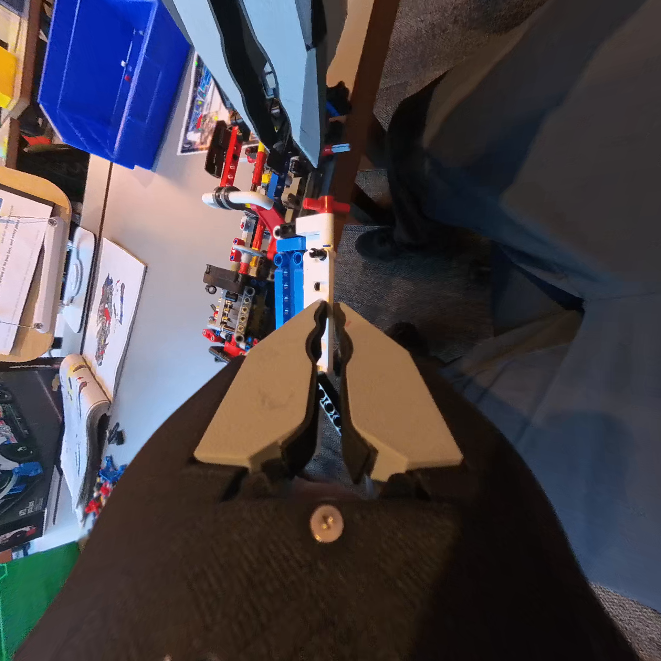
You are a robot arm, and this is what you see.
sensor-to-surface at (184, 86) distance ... 39.4cm.
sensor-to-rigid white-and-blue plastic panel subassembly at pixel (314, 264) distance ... 15.1cm.
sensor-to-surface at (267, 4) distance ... 11.3cm.
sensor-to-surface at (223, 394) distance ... 8.1cm.
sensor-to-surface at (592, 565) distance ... 23.3cm.
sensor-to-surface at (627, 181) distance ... 20.3cm.
